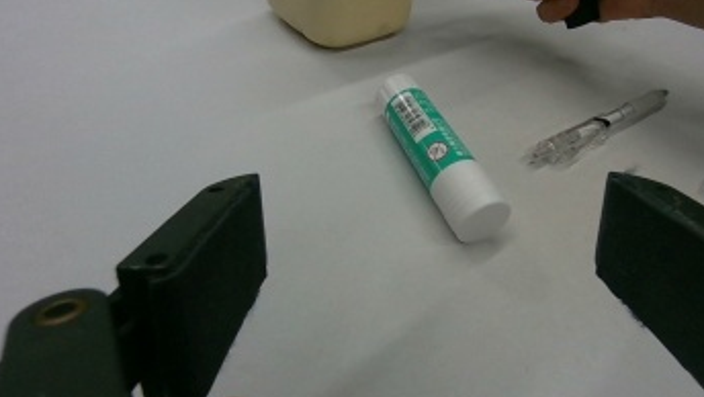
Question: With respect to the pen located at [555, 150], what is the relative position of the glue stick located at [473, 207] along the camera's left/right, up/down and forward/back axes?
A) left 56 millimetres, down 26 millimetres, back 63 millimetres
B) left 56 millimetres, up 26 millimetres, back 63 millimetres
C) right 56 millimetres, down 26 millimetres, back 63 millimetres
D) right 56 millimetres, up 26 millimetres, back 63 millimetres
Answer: A

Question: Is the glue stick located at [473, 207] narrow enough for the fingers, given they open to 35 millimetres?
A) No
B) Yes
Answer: B

